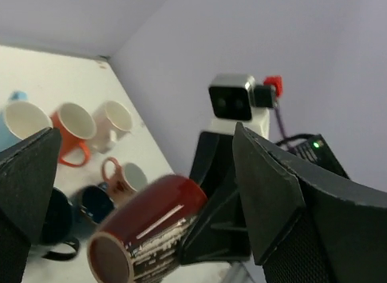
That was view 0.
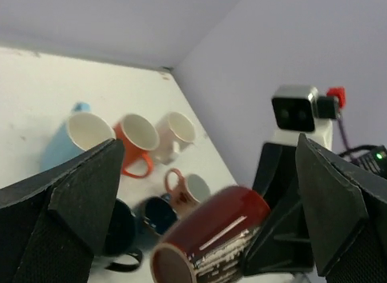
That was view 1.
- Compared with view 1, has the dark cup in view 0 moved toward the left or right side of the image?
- Left.
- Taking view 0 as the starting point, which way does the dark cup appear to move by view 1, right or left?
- Right.
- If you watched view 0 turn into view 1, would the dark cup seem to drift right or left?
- Right.
